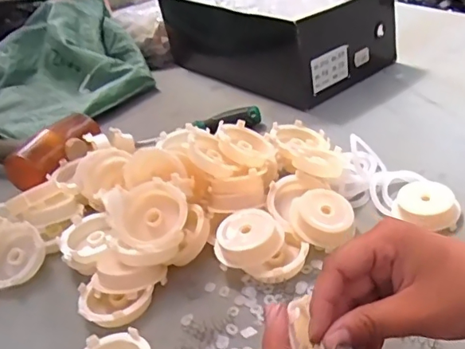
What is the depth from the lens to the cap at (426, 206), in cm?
45.3
